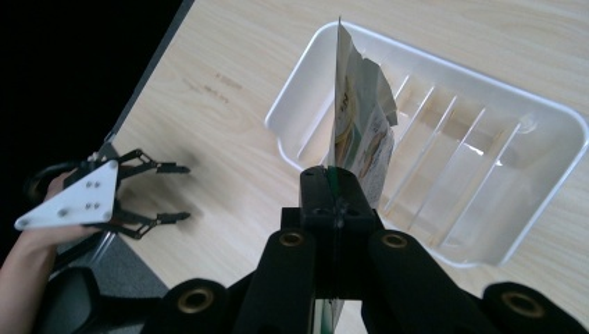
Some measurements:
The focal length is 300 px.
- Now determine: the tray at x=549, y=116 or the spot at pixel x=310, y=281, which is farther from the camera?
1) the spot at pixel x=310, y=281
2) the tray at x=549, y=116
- 2
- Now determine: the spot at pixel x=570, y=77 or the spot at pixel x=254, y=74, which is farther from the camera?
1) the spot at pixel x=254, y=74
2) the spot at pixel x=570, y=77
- 1
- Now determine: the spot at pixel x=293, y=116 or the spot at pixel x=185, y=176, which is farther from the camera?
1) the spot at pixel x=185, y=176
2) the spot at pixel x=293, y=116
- 1
